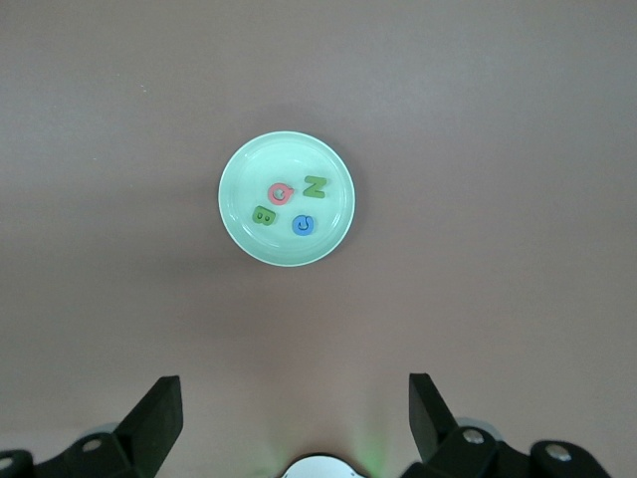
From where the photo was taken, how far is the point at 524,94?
0.531 meters

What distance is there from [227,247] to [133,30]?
32.9cm

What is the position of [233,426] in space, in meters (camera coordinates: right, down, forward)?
(-0.159, 0.340, 0.699)

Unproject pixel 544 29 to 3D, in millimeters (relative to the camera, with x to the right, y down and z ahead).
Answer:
(299, -281, 508)

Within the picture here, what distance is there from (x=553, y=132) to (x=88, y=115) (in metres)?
0.671

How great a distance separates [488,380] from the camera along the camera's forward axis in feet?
2.157

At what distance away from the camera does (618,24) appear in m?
0.504

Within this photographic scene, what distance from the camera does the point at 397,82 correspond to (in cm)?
53.2

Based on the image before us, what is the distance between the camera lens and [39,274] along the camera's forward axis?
627mm

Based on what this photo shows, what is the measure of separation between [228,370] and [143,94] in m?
0.461

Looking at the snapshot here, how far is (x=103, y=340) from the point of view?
65.7cm

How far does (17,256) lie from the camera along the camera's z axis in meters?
0.619

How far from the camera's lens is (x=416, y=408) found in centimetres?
13.6

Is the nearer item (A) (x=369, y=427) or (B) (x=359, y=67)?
(B) (x=359, y=67)

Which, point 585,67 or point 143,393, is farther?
point 143,393

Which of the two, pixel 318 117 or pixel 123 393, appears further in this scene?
pixel 123 393

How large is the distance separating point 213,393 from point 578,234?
656 millimetres

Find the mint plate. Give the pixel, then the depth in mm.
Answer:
[248,180], 573 mm
